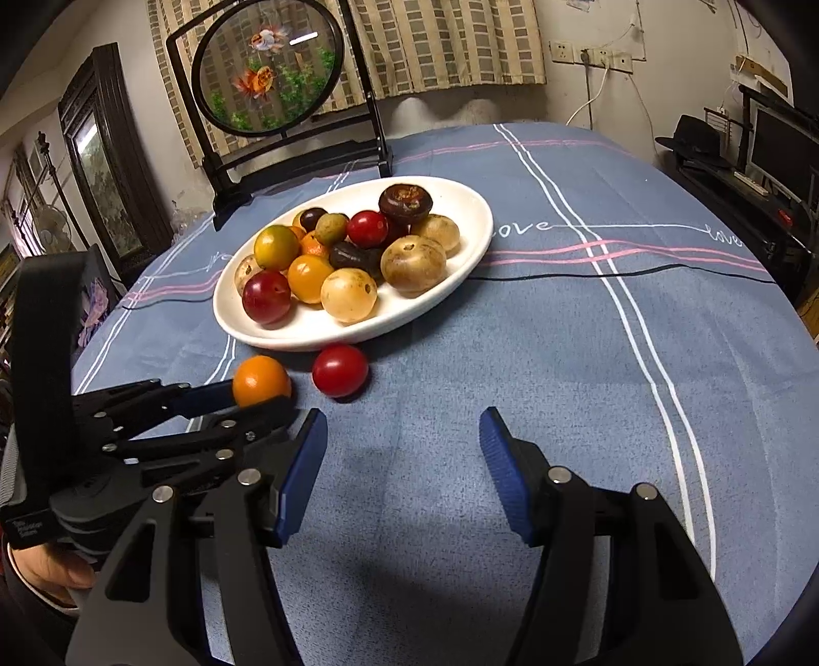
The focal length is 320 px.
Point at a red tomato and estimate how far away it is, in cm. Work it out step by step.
Position in the image: (339, 368)
Endpoints: (311, 371), (368, 371)
Span in the image = 368 − 311 = 57 px
Real span ≈ 3.2 cm
Depth = focal length × real span ÷ span in the image = 320 × 3.2 ÷ 57 = 18.0 cm
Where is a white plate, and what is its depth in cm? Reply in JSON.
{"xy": [357, 197], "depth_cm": 34.1}
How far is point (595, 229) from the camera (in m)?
0.23
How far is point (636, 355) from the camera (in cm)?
15.1
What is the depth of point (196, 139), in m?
0.94
